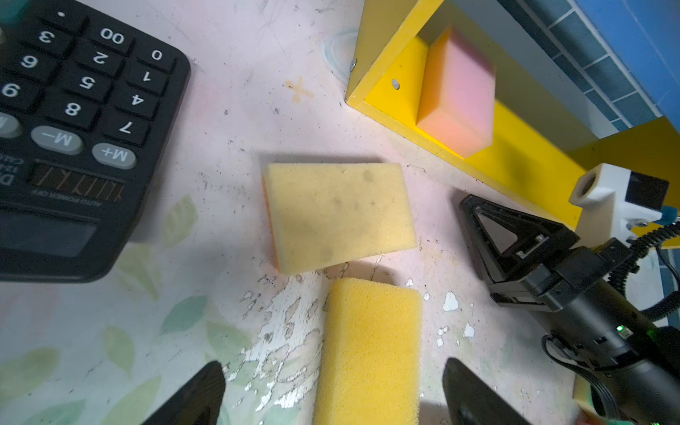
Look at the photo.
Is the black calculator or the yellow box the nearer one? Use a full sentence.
Out of the black calculator and the yellow box, closest to the camera is the black calculator.

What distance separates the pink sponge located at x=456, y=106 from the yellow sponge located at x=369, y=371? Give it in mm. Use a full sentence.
The vector from the pink sponge located at x=456, y=106 to the yellow sponge located at x=369, y=371 has a length of 220 millimeters.

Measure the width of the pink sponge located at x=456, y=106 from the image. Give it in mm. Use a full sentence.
For the pink sponge located at x=456, y=106, the width is 74 millimeters.

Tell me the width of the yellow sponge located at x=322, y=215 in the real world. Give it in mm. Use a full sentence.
A grasp on the yellow sponge located at x=322, y=215 requires a jaw opening of about 67 millimeters.

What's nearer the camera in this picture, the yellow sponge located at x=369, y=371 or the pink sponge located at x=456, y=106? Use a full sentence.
Measured from the camera, the closer of the yellow sponge located at x=369, y=371 and the pink sponge located at x=456, y=106 is the yellow sponge.

